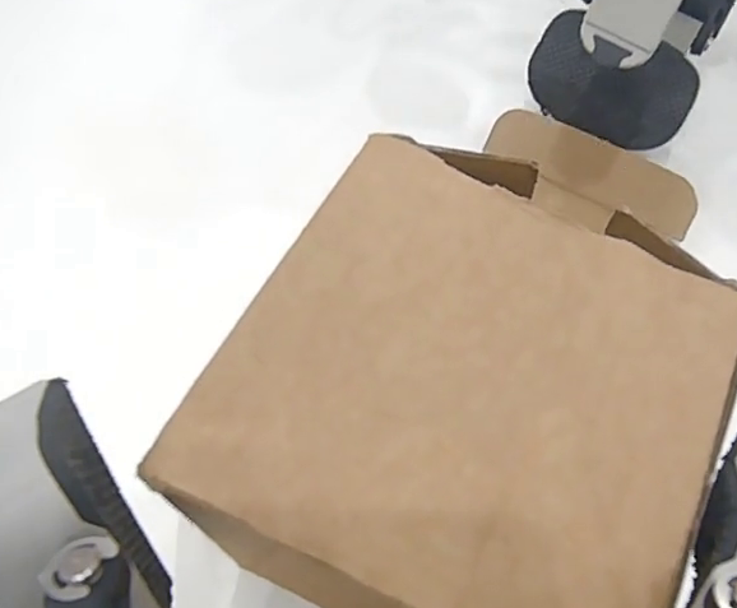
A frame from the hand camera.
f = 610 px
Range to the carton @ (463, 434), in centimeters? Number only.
9.3

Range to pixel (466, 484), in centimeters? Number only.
8.9

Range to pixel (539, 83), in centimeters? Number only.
24.2

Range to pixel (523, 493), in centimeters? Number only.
8.8

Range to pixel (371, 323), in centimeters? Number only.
10.4

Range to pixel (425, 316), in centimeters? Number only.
10.5

